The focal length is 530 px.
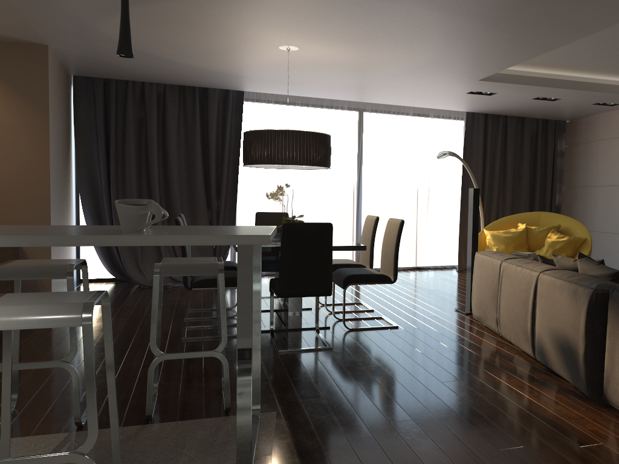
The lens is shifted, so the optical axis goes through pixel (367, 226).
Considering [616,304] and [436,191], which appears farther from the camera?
[436,191]

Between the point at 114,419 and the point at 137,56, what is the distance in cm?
423

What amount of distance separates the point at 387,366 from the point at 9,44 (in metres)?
4.43

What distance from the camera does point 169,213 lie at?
6.90 meters

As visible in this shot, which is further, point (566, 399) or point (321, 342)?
point (321, 342)

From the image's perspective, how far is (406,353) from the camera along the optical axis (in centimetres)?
396

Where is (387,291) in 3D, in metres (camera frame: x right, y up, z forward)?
(0.24, -0.80, 6.55)

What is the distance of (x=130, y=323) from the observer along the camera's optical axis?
4.70 m

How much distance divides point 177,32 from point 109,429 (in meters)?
3.23

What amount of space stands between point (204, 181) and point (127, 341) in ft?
11.0

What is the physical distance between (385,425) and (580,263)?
1.86 meters

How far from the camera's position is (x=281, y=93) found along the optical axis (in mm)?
7013

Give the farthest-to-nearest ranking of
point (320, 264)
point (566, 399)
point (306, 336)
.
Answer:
1. point (306, 336)
2. point (320, 264)
3. point (566, 399)

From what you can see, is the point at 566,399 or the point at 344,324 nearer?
the point at 566,399

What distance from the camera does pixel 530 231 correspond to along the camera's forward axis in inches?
278

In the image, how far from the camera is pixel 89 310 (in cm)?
170

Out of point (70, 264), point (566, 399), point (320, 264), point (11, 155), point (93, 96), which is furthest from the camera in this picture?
point (93, 96)

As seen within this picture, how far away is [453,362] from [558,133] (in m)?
6.37

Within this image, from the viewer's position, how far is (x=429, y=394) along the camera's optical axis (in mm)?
3151

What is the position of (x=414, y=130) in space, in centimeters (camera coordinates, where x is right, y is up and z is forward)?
(74, 153, 841)

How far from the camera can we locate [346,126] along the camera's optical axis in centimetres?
793

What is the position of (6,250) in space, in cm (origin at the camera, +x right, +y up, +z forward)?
(-314, -21, 463)

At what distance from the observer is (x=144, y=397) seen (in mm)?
3007
